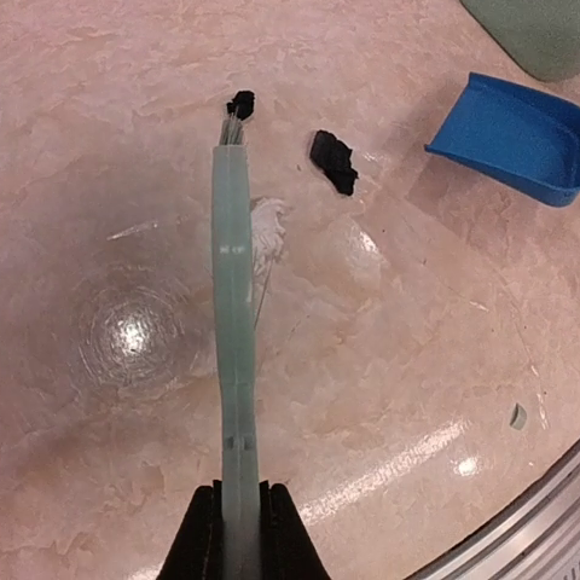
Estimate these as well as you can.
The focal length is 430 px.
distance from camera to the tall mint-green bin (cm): 30.9
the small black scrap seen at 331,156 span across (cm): 4.3
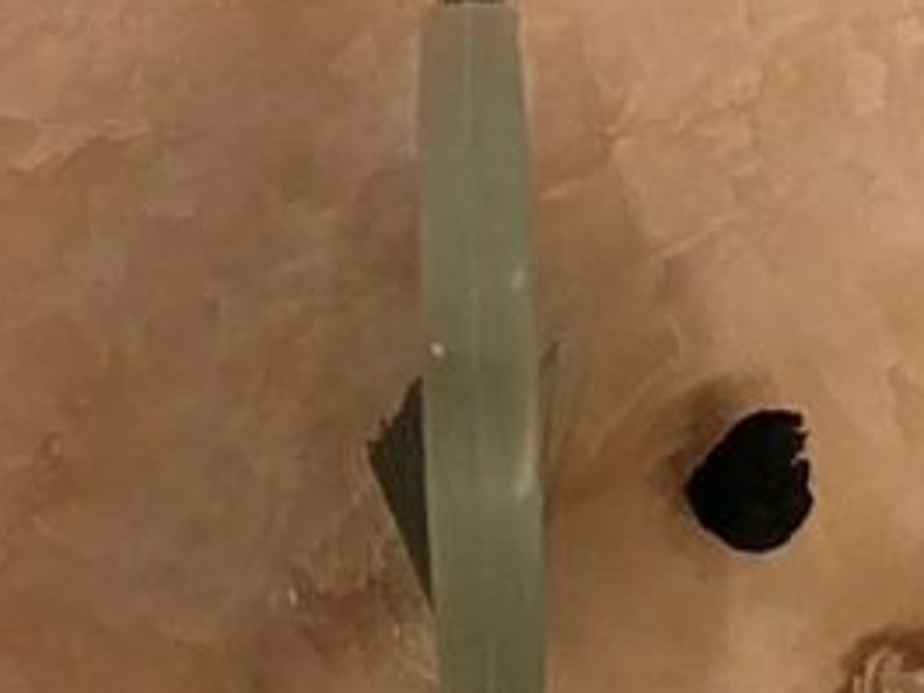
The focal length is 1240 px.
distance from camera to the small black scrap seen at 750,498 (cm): 19.3
